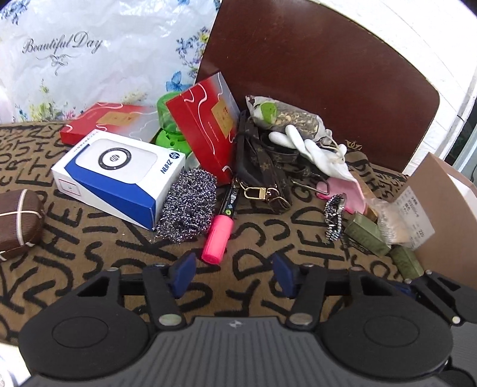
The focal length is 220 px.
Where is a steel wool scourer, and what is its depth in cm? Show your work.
Location: (187, 205)
Edge pixels: (165, 198), (213, 216)
Apparent size = sqrt((213 - 165)**2 + (216 - 198)**2) = 51 px
Real size ~ 4.2 cm
Distance = focal length * real size / apparent size = 220 * 4.2 / 51 = 18.1 cm
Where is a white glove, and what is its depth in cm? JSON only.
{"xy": [310, 149], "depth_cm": 26.6}
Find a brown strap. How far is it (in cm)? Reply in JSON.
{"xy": [262, 167], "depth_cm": 22.3}
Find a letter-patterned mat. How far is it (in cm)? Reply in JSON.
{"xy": [298, 226], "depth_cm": 23.1}
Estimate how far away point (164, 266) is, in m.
0.10
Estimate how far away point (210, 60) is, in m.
0.26
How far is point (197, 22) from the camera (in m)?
0.22
